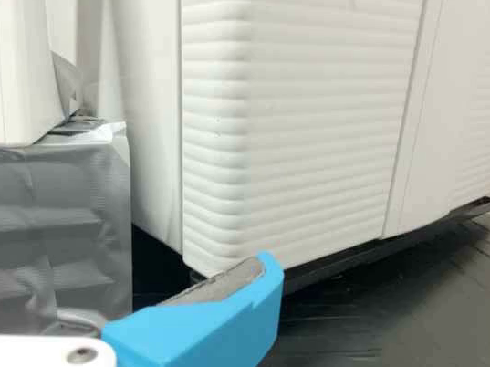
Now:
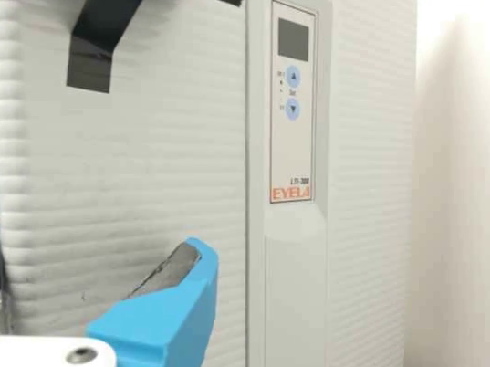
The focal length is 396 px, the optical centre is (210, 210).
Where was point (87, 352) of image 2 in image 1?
on the gripper
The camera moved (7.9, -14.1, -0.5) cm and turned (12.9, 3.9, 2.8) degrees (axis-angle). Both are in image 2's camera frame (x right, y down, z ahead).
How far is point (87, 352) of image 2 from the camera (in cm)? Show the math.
In image 1: it moves with the camera, so can't triangulate
Depth ≈ 6.8 cm
